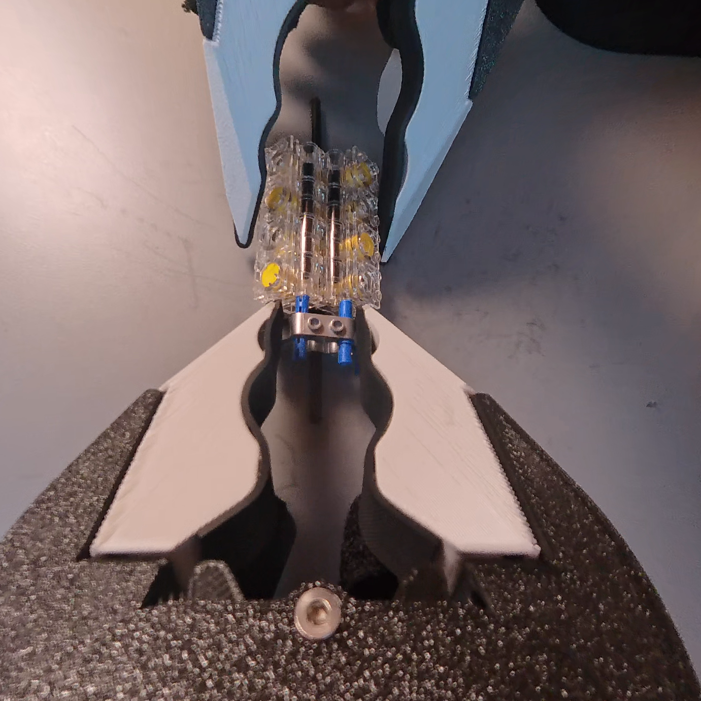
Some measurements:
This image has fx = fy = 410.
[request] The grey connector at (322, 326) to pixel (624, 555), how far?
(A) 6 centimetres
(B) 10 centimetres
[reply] B
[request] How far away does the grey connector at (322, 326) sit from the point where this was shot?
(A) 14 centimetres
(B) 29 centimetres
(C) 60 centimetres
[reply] A
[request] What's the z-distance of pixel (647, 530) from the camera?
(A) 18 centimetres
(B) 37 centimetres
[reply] A
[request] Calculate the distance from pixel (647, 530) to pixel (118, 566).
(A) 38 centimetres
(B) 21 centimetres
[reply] B
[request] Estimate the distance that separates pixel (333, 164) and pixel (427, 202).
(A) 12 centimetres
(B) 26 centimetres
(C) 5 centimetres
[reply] C
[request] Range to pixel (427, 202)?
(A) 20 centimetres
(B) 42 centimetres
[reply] A
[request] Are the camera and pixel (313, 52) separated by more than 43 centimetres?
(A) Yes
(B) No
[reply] B
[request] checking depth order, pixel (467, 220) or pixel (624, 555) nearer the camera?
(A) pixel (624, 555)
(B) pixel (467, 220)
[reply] A
